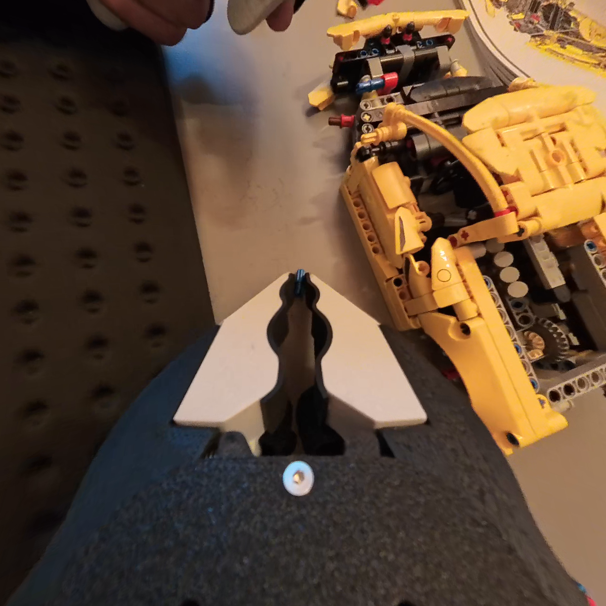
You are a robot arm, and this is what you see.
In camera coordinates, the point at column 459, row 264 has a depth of 116 millimetres.
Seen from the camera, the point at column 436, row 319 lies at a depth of 120 millimetres.
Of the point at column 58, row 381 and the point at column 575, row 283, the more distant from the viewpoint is the point at column 575, row 283.
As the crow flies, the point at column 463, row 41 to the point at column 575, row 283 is 211 millimetres.
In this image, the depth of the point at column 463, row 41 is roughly 204 millimetres.
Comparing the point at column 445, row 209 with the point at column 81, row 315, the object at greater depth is the point at column 445, row 209.
